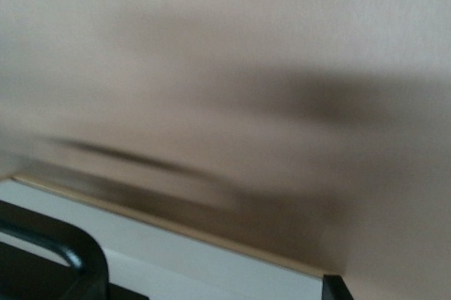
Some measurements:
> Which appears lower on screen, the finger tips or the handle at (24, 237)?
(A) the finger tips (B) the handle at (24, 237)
A
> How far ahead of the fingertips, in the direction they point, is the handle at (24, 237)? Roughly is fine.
11 millimeters
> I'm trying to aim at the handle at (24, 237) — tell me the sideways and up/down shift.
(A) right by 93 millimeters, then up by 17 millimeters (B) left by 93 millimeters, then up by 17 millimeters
B
